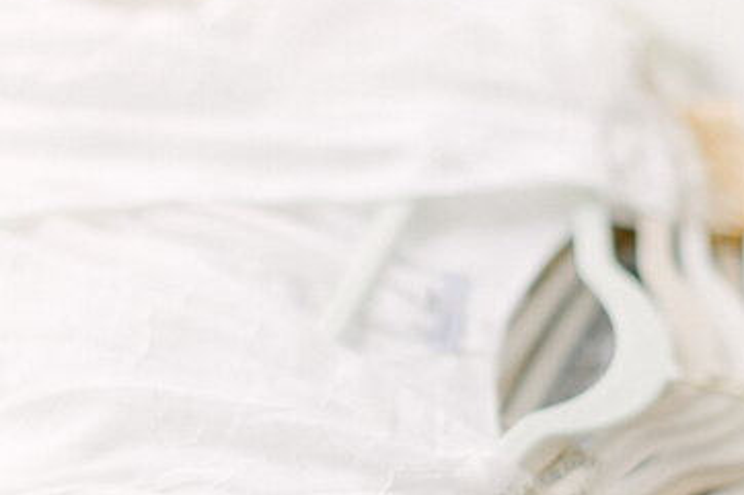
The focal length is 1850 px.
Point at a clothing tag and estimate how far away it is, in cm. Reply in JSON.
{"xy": [451, 311], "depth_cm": 109.5}
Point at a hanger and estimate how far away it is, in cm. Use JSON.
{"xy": [629, 350], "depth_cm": 103.9}
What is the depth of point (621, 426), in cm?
101.3
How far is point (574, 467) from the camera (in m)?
0.97
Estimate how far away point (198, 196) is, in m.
1.11
